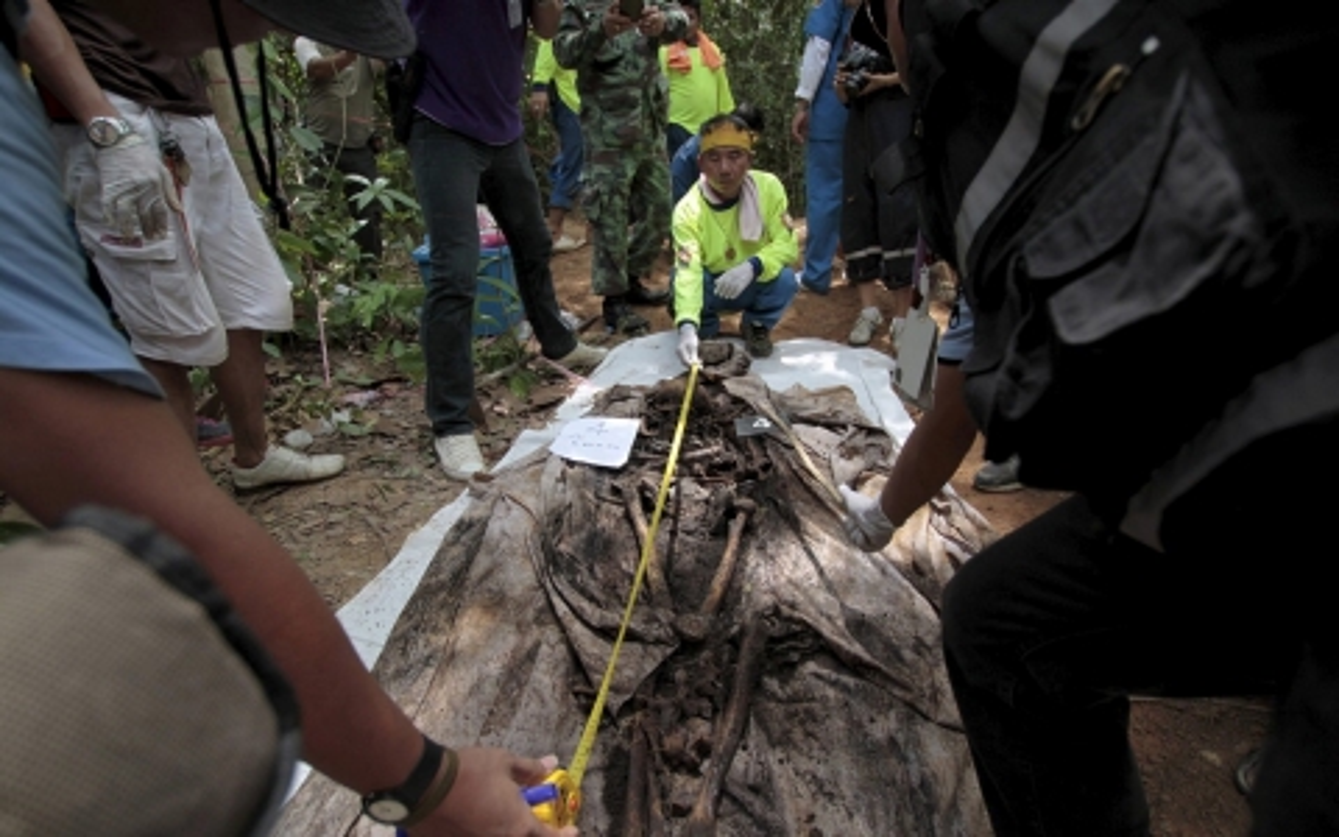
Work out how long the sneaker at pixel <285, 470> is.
0.26 m
